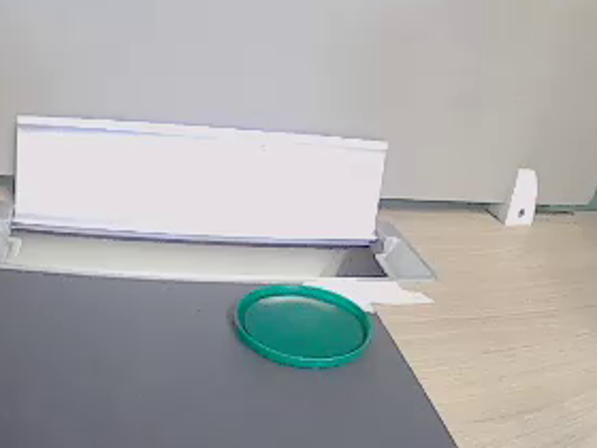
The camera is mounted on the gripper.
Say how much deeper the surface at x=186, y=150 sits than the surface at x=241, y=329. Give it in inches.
5.1 in.
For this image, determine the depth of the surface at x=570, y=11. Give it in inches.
20.8 in.
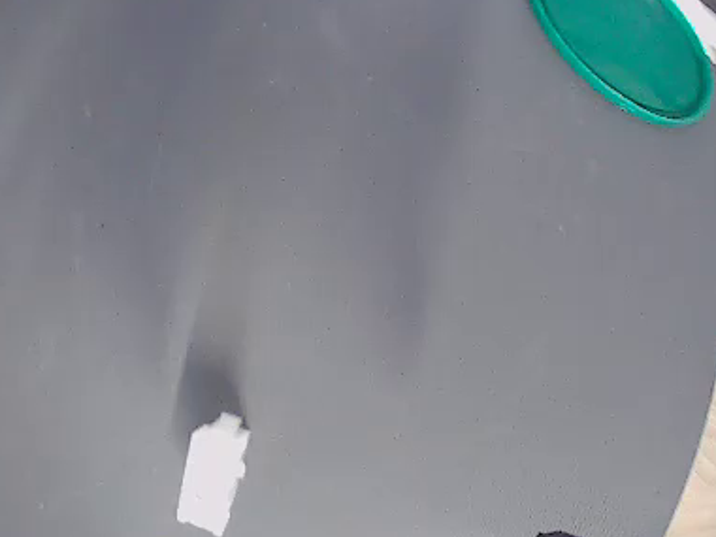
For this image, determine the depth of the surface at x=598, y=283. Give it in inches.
5.6 in.
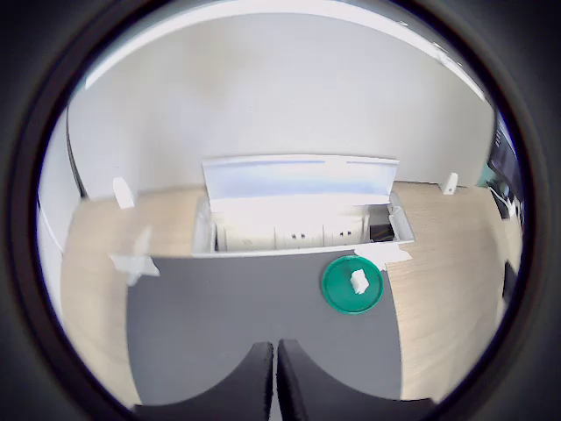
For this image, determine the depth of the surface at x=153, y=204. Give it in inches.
15.4 in.
